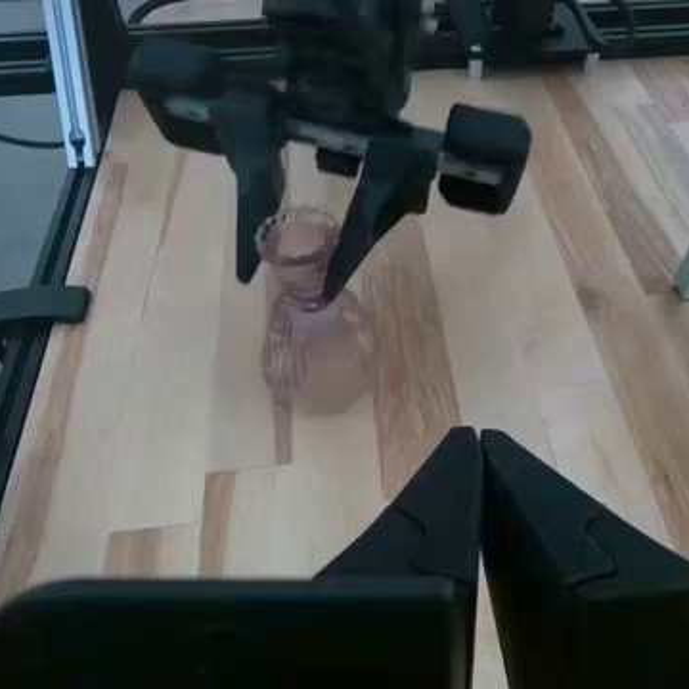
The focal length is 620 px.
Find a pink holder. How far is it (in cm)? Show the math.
Position in the image: (312, 320)
Edge pixels: (269, 311), (364, 308)
Apparent span = √((364 - 269)² + (311 - 308)²) = 95 px
True span ≈ 5.1 cm
Distance = focal length × true span / apparent span = 620 × 5.1 / 95 = 33.3 cm
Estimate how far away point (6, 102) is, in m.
0.52
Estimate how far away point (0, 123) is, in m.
0.50
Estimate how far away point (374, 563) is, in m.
0.06
